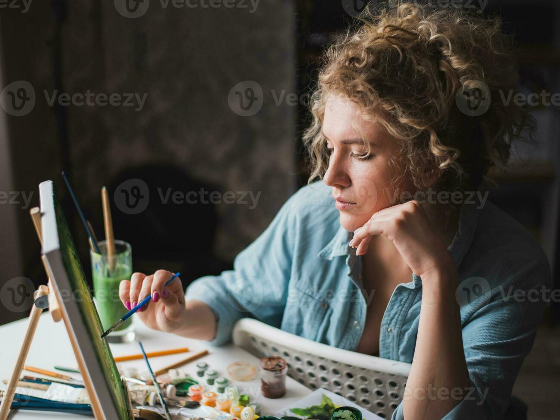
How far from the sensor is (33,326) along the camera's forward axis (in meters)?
0.80

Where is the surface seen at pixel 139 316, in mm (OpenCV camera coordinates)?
(-300, 228, 1167)

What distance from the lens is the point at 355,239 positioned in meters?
1.05

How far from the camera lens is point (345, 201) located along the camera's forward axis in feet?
3.63

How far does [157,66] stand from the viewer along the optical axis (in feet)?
8.89

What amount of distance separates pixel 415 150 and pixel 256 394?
569 mm

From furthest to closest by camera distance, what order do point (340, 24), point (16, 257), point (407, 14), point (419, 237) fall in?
point (340, 24) > point (16, 257) > point (407, 14) > point (419, 237)

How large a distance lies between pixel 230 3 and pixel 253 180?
86 centimetres

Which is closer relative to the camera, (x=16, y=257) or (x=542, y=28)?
(x=16, y=257)

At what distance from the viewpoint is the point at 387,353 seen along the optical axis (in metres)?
1.24

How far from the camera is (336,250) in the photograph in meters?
1.31

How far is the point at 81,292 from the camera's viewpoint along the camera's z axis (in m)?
0.67

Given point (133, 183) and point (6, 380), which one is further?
point (133, 183)

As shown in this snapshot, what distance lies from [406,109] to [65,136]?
1.82 m

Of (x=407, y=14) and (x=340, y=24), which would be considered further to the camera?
(x=340, y=24)

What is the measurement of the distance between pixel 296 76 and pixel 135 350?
1723 mm

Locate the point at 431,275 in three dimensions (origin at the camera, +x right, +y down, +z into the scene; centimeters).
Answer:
(27, 12, 99)

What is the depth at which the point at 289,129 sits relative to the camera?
266cm

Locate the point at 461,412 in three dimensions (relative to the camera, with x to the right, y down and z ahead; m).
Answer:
(0.32, 0.36, 0.98)

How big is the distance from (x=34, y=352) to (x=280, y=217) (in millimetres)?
662

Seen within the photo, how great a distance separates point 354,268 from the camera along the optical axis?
4.21 feet

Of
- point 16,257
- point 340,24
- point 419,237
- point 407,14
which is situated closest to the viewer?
point 419,237

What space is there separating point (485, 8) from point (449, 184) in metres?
1.61
